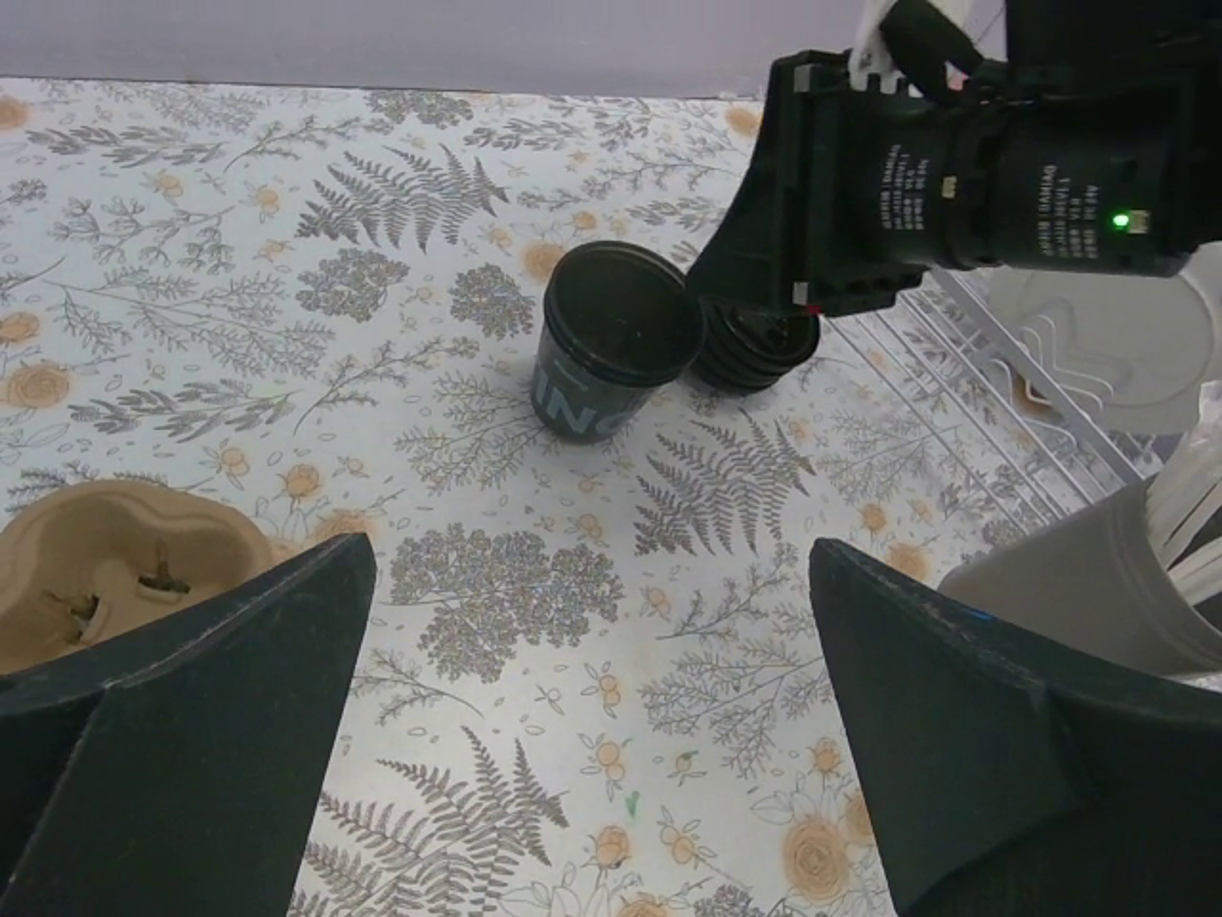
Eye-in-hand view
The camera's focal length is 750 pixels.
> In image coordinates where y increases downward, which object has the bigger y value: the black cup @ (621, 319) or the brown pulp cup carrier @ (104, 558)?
the brown pulp cup carrier
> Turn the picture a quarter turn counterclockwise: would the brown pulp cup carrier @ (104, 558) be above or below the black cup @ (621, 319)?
below
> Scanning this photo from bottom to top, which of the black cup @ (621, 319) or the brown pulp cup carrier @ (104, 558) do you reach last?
the black cup
